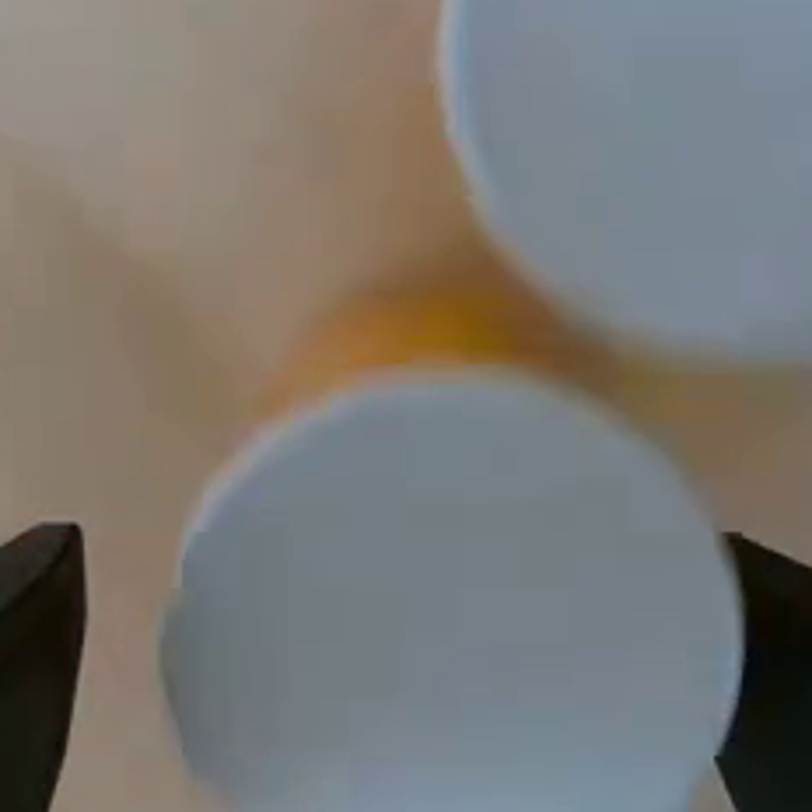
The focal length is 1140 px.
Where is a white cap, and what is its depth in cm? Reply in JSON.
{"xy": [453, 638], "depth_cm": 9.1}
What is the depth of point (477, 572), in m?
0.090
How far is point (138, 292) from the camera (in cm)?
17.5
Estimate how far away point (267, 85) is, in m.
0.167
